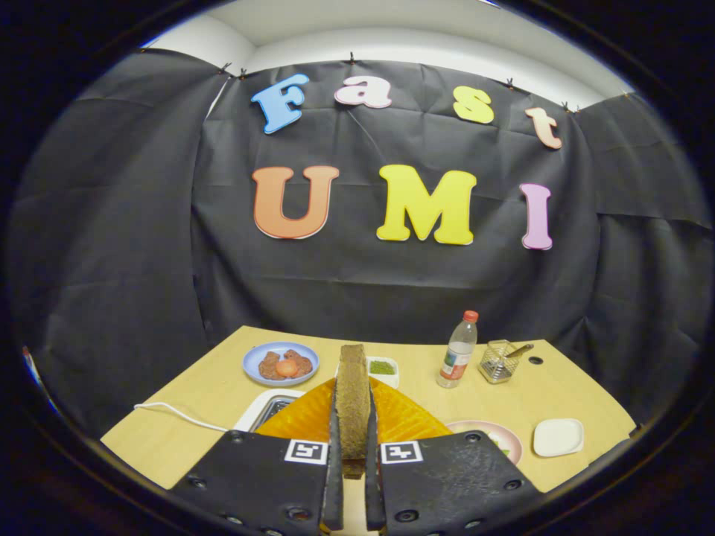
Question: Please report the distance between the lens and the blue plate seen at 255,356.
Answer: Somewhere near 22.2 in.

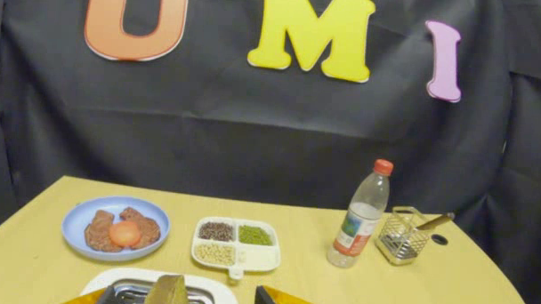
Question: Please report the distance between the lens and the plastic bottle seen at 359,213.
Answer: Somewhere near 18.4 in.

